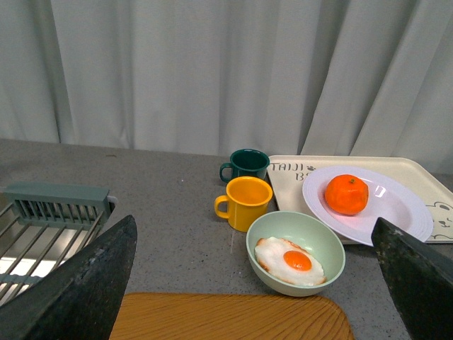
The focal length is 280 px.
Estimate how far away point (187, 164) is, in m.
0.65
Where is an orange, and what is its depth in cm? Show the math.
Location: (347, 191)
Edges: (327, 186), (366, 203)
Span in pixels = sqrt((366 - 327)**2 + (203 - 186)**2) = 43 px
Real span ~ 7.3 cm
Distance from the camera = focal length * real span / span in pixels = 280 * 7.3 / 43 = 47.5 cm
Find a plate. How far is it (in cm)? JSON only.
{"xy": [392, 202], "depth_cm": 55.8}
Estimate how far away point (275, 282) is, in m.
0.35
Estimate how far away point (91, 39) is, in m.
0.55
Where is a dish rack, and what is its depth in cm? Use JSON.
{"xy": [49, 219], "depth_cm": 54.4}
